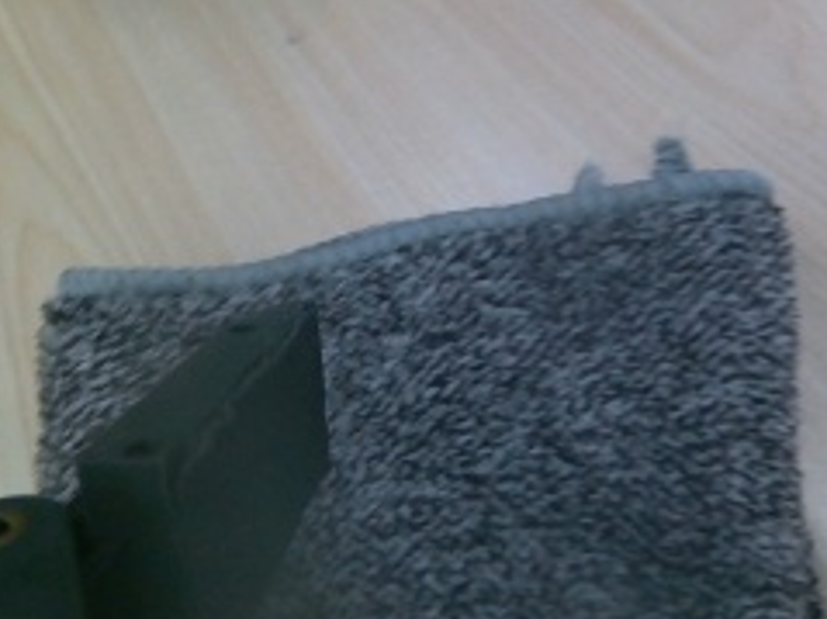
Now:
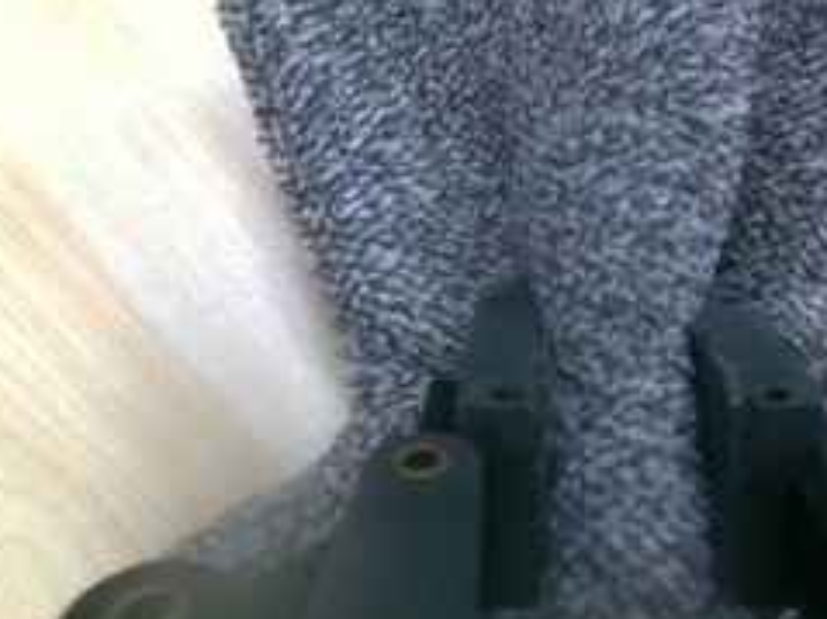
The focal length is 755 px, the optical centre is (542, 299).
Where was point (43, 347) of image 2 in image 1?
hidden
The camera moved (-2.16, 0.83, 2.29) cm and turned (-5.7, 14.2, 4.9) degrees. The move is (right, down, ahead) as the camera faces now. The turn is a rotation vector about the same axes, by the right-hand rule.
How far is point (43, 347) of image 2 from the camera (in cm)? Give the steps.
Same point in image 1: hidden, so can't triangulate
Depth ≈ 11.1 cm
